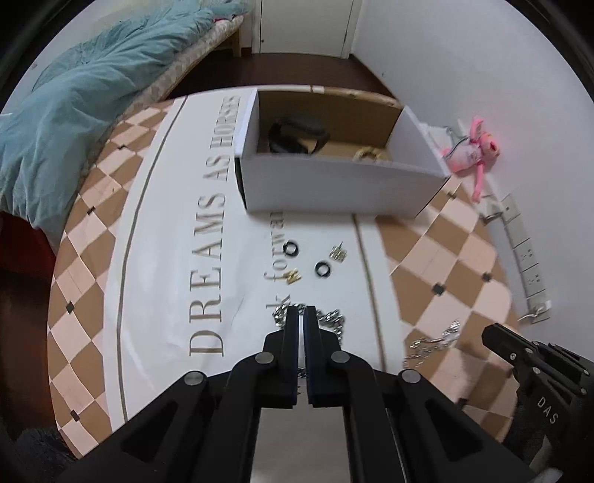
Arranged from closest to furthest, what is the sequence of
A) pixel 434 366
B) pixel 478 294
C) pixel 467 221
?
pixel 434 366
pixel 478 294
pixel 467 221

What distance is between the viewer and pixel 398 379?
6.6 centimetres

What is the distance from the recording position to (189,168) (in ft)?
0.738

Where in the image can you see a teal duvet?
(74, 112)

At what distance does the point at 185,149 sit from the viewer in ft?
0.780

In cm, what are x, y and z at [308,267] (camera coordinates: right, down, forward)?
(0.8, 1.2, 18.9)

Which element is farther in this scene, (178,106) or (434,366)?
(178,106)

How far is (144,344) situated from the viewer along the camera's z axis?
0.476ft

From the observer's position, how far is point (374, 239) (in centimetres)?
20.8

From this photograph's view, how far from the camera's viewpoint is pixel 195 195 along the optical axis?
8.25 inches

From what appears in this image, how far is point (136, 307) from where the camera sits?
0.513 feet

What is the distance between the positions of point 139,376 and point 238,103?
1.224 ft

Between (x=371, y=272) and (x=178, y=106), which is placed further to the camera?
(x=178, y=106)

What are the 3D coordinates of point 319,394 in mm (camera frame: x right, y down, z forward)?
(7, 47, 65)

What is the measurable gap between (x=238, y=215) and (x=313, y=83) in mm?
1502

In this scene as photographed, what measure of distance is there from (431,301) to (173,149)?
33.9cm

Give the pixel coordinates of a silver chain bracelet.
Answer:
(330,318)

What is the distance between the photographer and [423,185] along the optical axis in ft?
0.572

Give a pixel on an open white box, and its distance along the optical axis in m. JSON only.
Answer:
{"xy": [342, 186], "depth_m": 0.177}

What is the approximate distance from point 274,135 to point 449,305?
0.258 metres
